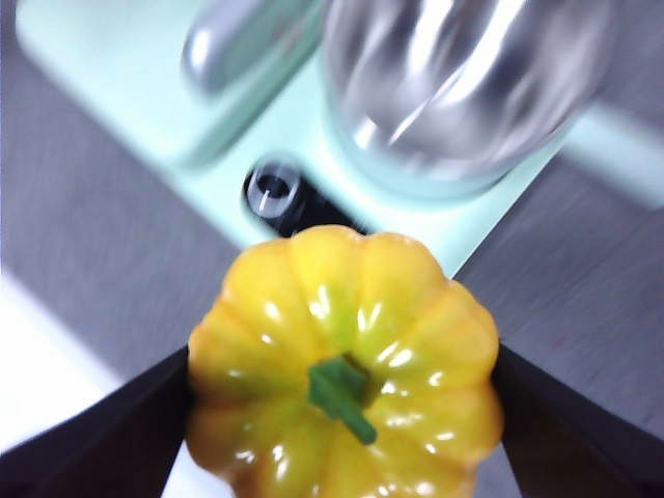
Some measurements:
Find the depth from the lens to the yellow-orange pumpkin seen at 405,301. It's roughly 9.8 centimetres from the lens.
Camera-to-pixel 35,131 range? That's 39.7 centimetres.
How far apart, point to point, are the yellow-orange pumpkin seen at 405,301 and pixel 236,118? 25.9 centimetres or so.
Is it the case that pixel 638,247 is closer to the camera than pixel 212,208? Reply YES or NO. NO
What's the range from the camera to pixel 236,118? Roughly 32.2 centimetres.
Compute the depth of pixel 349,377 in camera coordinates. Around 9.1 centimetres.
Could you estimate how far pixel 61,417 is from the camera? Somewhere near 37.1 centimetres.
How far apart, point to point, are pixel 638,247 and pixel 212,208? Roughly 34.1 centimetres in a straight line.
